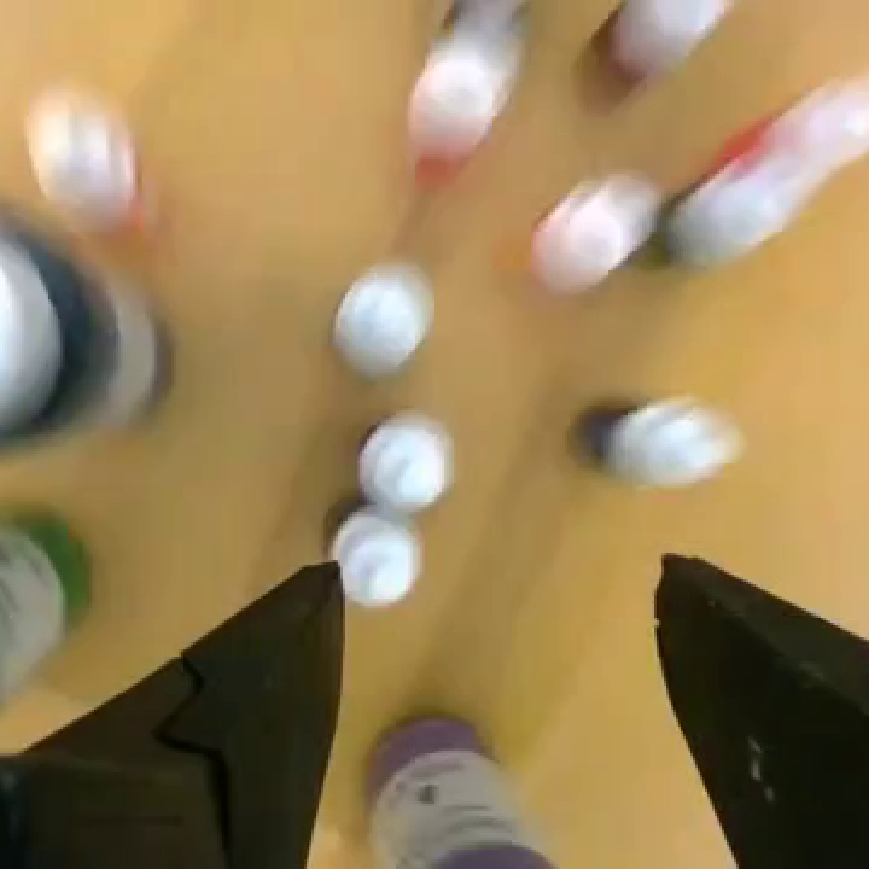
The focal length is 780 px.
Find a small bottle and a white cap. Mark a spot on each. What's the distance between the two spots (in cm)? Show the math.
Small bottle: pixel (450, 824), depth ≈ 15.1 cm
White cap: pixel (385, 305), depth ≈ 14.4 cm
Gap across the image ≈ 10.0 cm
Depth gap = 15.1 - 14.4 = 0.7 cm
Straight-line distance = sqrt(gap across the image^2 + depth gap^2) = sqrt(10.0^2 + 0.7^2) = 10.0 cm
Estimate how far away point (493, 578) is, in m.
0.194
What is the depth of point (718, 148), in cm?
19.8
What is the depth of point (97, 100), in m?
0.173
